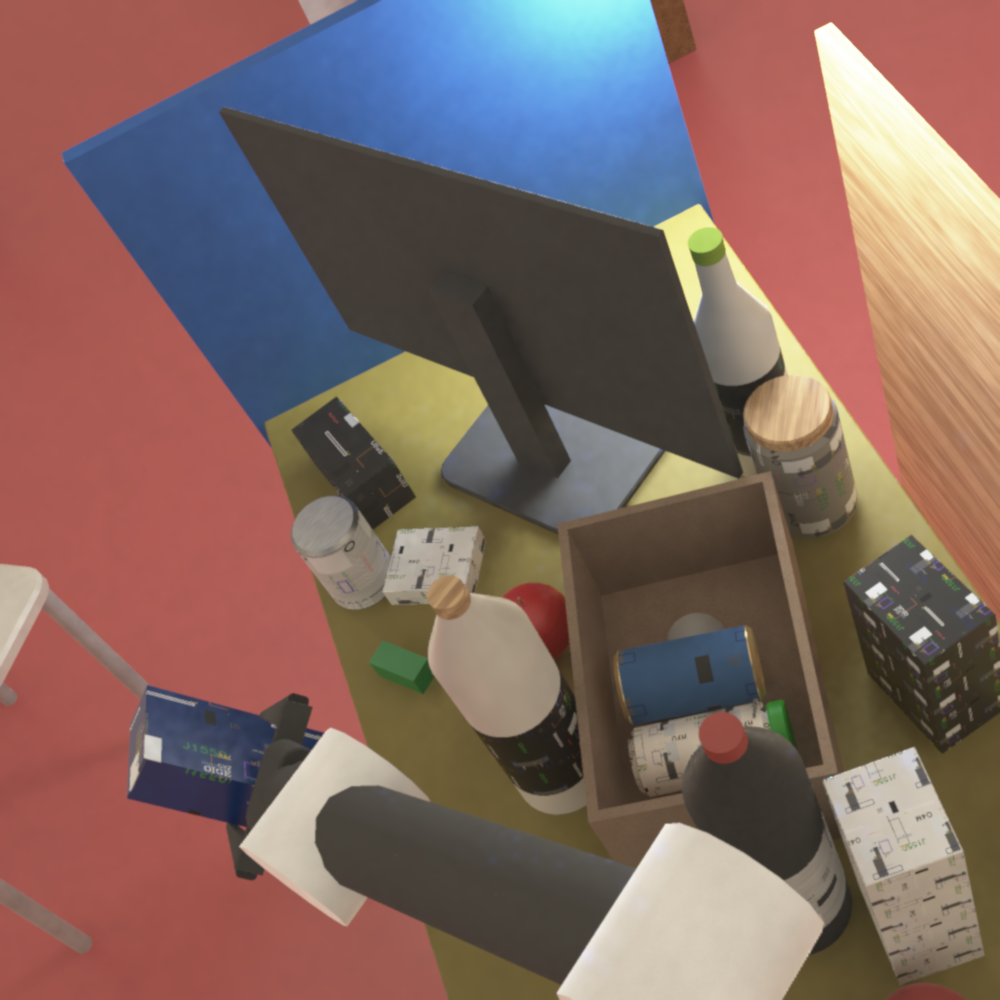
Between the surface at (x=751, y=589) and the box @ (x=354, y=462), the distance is 1.5 ft.
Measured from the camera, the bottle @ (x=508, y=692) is 3.8 ft away.
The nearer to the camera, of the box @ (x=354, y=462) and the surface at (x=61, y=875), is the box @ (x=354, y=462).
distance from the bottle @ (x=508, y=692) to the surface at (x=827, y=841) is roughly 0.9 ft
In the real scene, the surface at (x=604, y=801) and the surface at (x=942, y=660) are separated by 1.0 ft, point to point.
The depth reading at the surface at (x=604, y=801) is 4.0 ft.
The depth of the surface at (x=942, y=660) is 3.7 ft.
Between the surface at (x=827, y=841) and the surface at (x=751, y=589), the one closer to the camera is the surface at (x=827, y=841).
